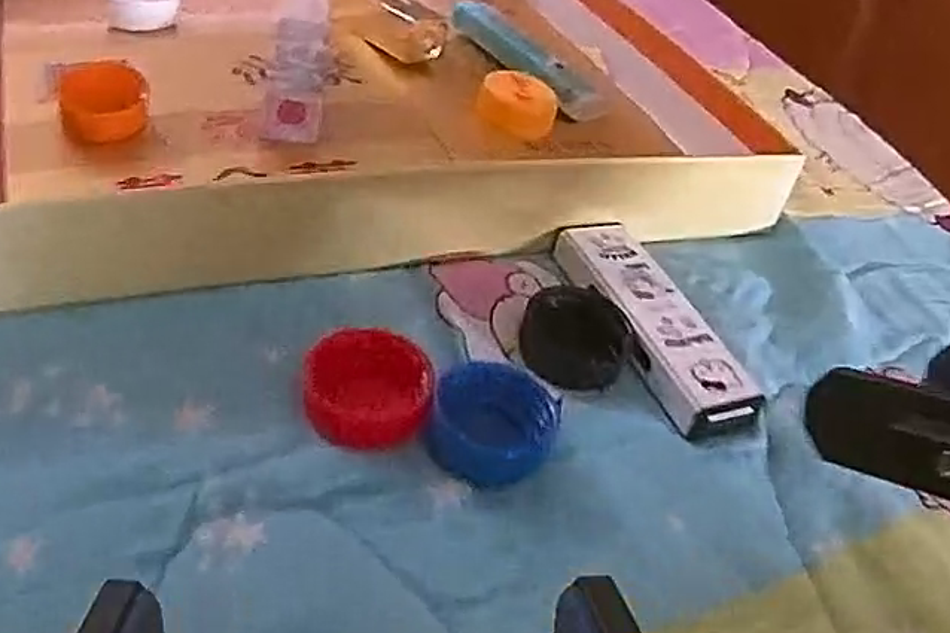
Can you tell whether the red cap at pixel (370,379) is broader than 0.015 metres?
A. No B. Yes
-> B. Yes
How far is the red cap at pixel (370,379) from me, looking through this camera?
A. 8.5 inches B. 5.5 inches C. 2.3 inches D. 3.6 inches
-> A. 8.5 inches
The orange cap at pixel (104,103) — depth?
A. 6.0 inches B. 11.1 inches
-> B. 11.1 inches
